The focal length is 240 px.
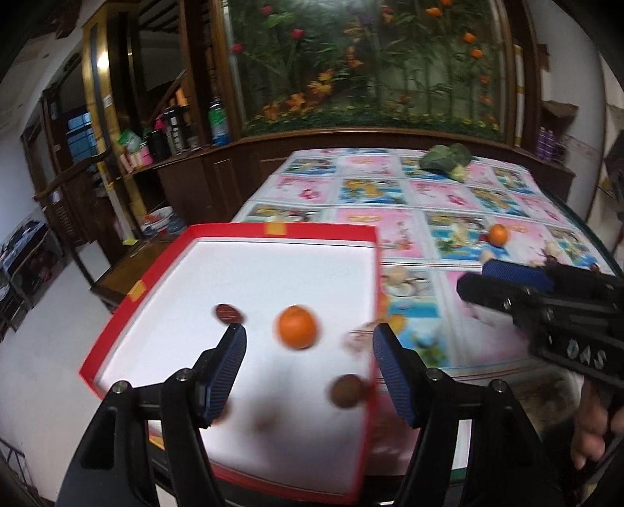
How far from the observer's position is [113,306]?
0.764 m

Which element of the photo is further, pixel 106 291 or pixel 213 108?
pixel 213 108

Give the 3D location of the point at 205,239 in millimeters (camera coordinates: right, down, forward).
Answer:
(-154, -36, 332)

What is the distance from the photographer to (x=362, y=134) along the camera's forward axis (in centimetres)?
119.1

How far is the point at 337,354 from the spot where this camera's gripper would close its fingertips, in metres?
0.064

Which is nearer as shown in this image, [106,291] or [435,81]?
[106,291]

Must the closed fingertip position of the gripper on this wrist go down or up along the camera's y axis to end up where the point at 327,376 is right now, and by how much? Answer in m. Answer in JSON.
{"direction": "down", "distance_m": 0.049}

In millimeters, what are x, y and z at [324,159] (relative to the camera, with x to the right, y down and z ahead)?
(41, -290, 624)

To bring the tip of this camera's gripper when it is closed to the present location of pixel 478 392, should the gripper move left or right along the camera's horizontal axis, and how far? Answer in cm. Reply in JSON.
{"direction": "right", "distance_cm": 6.1}

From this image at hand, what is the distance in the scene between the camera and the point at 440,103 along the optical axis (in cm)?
105.5

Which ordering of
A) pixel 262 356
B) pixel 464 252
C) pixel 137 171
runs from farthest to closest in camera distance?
pixel 137 171
pixel 464 252
pixel 262 356

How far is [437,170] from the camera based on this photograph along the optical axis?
528 mm

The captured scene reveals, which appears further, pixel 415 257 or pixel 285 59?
pixel 285 59

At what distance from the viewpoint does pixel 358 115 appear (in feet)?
3.970

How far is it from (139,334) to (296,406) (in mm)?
186

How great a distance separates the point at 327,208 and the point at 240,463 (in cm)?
37.6

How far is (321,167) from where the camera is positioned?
1.892 ft

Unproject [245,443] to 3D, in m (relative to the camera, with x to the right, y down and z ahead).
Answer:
(-0.044, 0.123, 0.127)

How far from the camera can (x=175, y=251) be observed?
292mm

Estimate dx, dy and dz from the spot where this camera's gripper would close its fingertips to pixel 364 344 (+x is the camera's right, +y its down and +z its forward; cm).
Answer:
(3.9, 2.1, 2.8)

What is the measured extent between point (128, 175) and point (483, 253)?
2.158 meters

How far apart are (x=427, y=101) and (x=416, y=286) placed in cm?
142.1

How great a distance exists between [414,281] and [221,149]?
143.0 centimetres

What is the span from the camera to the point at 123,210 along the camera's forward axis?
4.922 ft

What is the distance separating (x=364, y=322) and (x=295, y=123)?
1385 mm

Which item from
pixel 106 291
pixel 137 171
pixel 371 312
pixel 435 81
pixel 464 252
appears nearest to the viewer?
pixel 371 312

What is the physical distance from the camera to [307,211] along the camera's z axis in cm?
39.7
